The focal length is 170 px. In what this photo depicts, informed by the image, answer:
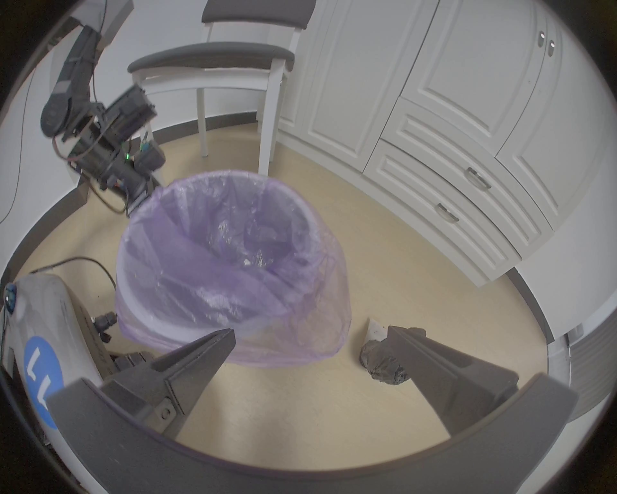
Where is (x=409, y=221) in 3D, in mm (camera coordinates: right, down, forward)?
(465, -119, 687)

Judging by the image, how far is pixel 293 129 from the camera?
790mm

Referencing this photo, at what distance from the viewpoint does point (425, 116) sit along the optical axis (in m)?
0.41

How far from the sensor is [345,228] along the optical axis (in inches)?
22.73

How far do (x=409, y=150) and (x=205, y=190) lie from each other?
0.68m

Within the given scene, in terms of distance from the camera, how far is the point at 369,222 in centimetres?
63.4

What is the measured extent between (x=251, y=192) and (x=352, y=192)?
0.60m

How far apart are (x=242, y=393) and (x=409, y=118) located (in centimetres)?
91.3

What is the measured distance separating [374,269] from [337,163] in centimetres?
56.3

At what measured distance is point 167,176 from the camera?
0.53 m

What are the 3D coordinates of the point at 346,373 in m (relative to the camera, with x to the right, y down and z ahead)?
(0.082, 0.271, 0.301)

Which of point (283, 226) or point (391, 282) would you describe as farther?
point (391, 282)

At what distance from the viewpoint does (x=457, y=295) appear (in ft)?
1.70

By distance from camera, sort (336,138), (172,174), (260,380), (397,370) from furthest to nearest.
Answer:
1. (336,138)
2. (172,174)
3. (260,380)
4. (397,370)

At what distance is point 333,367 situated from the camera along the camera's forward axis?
0.30m

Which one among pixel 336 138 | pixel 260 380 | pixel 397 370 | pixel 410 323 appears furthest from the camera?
pixel 336 138

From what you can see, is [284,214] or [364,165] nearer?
[284,214]

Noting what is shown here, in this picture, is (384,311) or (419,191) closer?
(384,311)

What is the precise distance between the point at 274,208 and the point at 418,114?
629 mm

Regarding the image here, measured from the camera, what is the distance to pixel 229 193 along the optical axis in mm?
239

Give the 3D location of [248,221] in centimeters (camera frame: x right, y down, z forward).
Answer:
(-10.1, -4.4, 27.0)

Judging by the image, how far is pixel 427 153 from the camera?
48.0 cm

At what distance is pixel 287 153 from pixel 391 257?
2.446 ft
